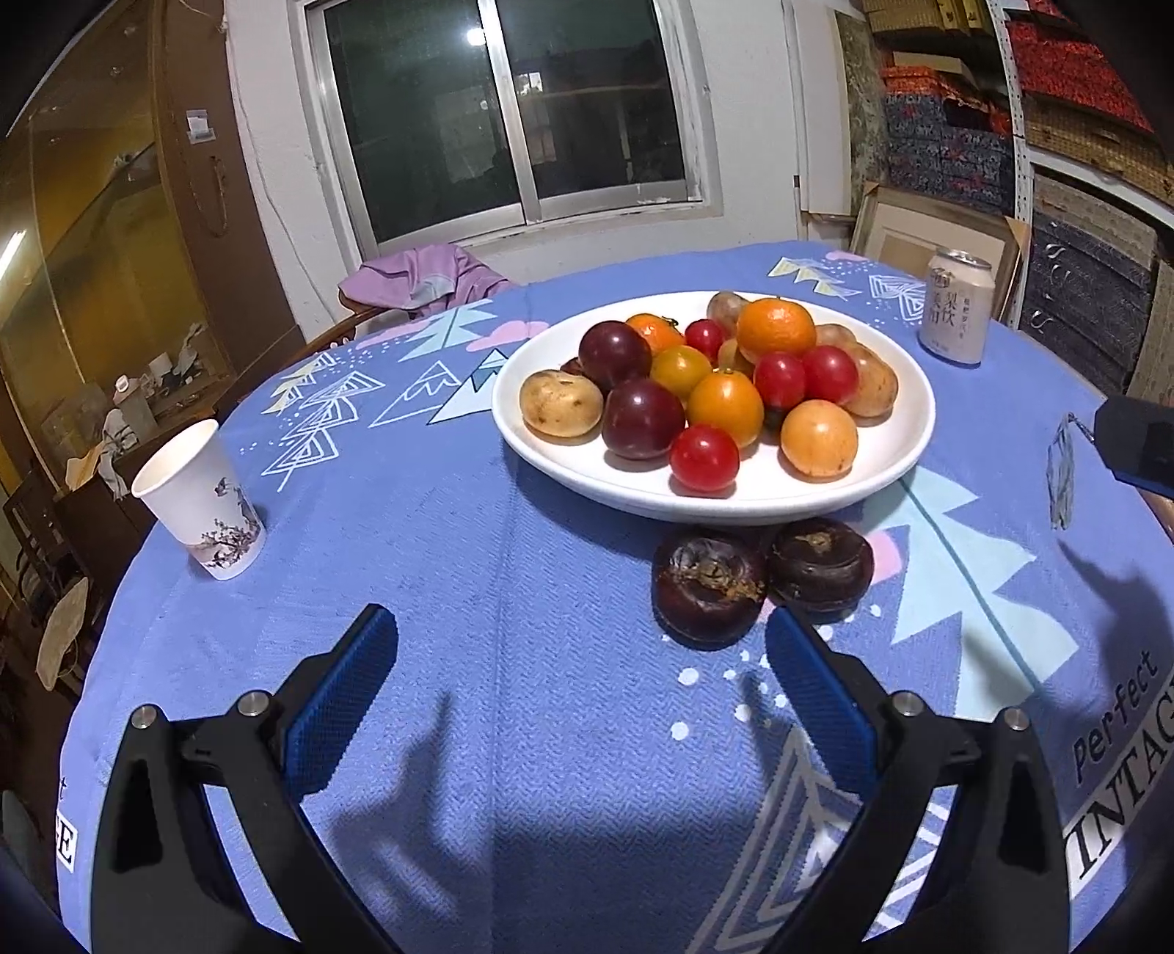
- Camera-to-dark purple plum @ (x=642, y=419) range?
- 201mm
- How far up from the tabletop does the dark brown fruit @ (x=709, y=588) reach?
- 22mm
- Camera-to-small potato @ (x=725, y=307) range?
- 284mm
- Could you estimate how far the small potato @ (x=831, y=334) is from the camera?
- 229mm
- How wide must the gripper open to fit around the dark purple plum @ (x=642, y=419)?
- 39mm
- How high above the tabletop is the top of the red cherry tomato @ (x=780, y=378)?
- 52mm
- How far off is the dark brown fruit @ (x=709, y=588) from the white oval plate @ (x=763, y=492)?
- 69mm
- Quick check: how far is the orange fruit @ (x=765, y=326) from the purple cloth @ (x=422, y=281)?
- 943mm
